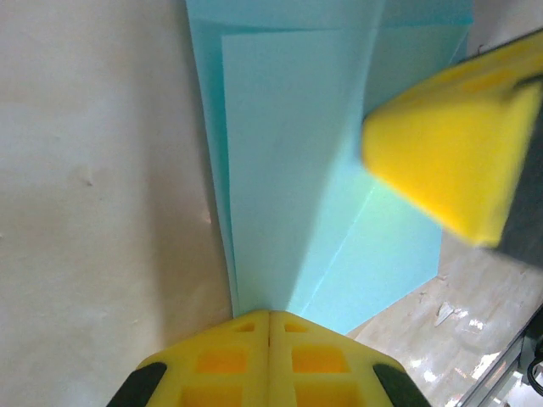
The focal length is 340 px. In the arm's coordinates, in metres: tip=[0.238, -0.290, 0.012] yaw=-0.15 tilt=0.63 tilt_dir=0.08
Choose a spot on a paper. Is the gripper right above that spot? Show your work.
Paper: at (288, 170)
Where the gripper would land: (265, 325)
Offset right in the picture ~ 0.004 m
Offset up in the picture ~ 0.045 m
Picture right, in the arm's axes = (cos(yaw), sin(yaw)) = (cos(-0.15), sin(-0.15)) = (0.989, -0.149)
Picture up, in the arm's axes = (-sin(yaw), cos(yaw)) = (0.149, 0.989)
Move = offset right * picture right + offset up * picture up = 0.004 * (0.989, -0.149) + 0.045 * (0.149, 0.989) = (0.011, 0.044) m
Goal = tip + move = (0.238, -0.290) + (0.011, 0.044) = (0.249, -0.246) m
Length of the move = sqrt(0.011**2 + 0.044**2) = 0.045 m
Lined up (within 0.02 m)? 0.045 >= 0.02, so no
